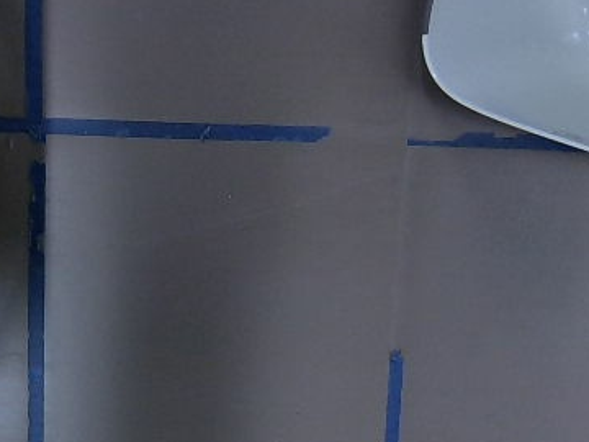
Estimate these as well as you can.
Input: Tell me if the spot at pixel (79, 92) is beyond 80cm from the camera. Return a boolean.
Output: False
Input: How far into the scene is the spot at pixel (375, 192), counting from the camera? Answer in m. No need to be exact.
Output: It's roughly 0.50m from the lens.
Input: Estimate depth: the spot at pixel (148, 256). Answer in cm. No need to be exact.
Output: 47cm.
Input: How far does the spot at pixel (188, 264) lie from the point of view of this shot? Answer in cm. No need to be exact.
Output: It's roughly 48cm from the lens.
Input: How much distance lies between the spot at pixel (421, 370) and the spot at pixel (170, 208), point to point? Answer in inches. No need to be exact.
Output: Around 8in.
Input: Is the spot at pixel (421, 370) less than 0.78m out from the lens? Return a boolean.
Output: True
